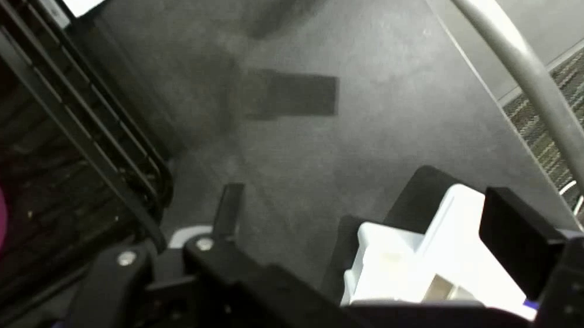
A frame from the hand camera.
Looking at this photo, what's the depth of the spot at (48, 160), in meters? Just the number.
0.286

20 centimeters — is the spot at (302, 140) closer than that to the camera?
No

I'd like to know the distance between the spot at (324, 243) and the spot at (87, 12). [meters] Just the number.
0.239

